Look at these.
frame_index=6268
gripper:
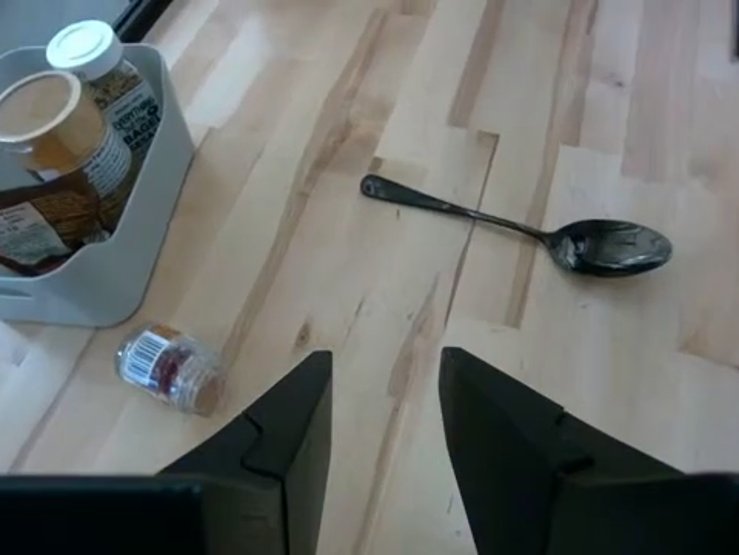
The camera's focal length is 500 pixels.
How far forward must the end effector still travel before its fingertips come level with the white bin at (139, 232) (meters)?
Roughly 0.228 m ahead of the tips.
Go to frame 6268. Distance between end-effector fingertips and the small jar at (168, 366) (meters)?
Distance is 0.206 m.
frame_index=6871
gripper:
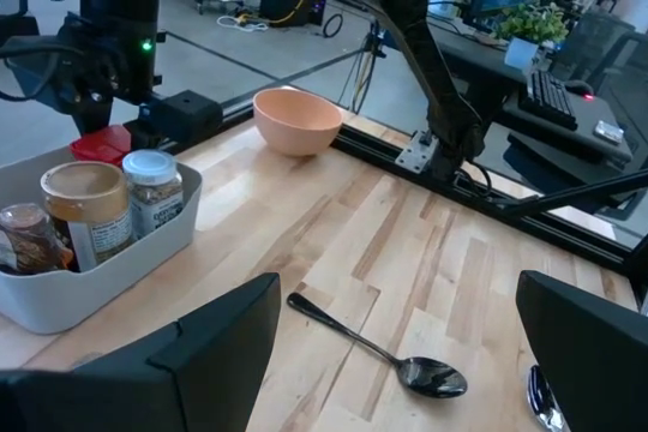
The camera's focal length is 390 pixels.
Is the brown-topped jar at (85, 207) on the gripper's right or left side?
Pretty sure it's left.
